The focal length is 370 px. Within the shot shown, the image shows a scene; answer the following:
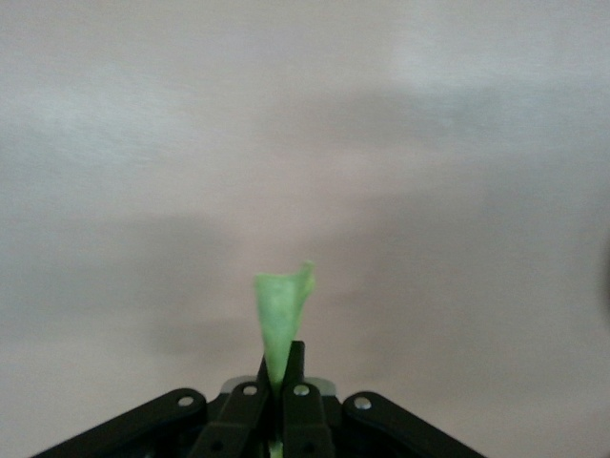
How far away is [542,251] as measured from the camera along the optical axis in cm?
27.2

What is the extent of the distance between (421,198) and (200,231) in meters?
0.152

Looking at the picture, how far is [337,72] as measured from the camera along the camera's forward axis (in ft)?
0.743

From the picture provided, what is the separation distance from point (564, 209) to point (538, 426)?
7.74 inches

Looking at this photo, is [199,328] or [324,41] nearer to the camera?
[324,41]

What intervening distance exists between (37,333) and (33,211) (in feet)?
0.298

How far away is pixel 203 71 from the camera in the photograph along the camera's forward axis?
22.1cm

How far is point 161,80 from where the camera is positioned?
0.221 meters

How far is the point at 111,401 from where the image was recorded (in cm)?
28.3

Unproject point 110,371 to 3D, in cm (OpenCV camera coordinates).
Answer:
(-14.9, 10.4, 27.5)

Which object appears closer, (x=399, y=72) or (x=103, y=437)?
(x=103, y=437)

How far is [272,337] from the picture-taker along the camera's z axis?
5.39 inches

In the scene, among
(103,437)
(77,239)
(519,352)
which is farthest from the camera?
(519,352)

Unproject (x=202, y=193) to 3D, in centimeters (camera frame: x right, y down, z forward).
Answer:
(-6.9, -2.6, 24.2)

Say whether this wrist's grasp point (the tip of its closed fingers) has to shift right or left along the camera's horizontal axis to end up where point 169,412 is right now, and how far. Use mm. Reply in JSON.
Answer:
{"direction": "left", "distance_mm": 29}

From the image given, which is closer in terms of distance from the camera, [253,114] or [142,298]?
[253,114]

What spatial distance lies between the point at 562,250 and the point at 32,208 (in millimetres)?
371

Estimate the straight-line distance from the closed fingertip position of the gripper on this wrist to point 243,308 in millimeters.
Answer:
111

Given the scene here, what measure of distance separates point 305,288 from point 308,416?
2.27 inches

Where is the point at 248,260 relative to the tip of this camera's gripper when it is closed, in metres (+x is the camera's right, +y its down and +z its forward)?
(-0.031, -0.043, 0.094)

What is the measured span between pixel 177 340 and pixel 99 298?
6.2 centimetres

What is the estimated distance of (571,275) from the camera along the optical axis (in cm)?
27.9

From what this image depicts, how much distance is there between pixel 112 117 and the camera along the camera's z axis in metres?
0.225

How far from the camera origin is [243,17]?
8.42 inches

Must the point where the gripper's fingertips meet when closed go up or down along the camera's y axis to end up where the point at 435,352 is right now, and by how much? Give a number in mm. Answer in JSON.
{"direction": "down", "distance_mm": 32}

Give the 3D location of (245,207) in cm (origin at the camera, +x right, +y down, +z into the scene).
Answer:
(-4.2, -1.7, 24.7)

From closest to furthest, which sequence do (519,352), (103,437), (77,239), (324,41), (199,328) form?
(103,437), (324,41), (77,239), (199,328), (519,352)
